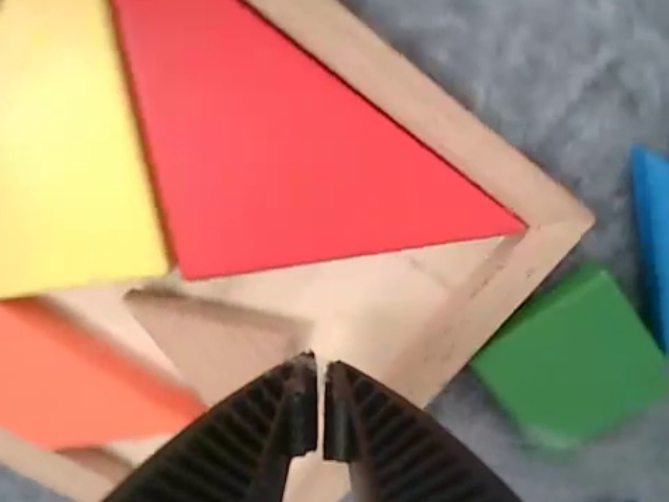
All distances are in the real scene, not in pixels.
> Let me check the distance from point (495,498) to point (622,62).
Around 91 millimetres
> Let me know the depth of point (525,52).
Around 129 millimetres
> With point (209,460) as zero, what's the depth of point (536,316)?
Around 42 millimetres
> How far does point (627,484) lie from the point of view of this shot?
Around 164 millimetres
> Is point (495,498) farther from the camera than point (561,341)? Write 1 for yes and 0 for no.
0
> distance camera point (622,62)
Around 130 millimetres
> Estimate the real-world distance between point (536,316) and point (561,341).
Around 9 millimetres
